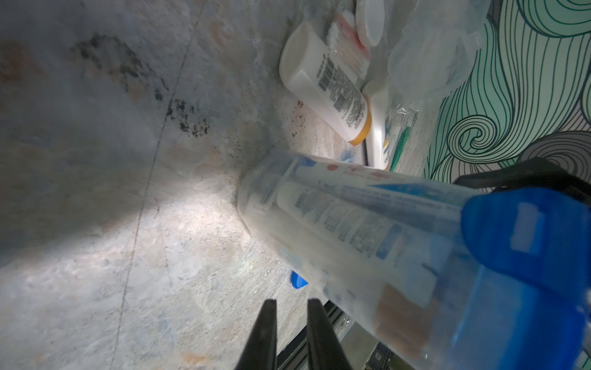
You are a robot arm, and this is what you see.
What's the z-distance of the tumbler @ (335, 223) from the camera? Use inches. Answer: 3.6 inches
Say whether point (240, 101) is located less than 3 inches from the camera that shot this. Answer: no
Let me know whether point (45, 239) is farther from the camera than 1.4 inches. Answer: yes
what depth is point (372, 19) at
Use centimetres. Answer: 18.8 centimetres
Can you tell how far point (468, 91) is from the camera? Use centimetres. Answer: 53.1 centimetres
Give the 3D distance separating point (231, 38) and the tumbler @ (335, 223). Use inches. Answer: 4.3 inches
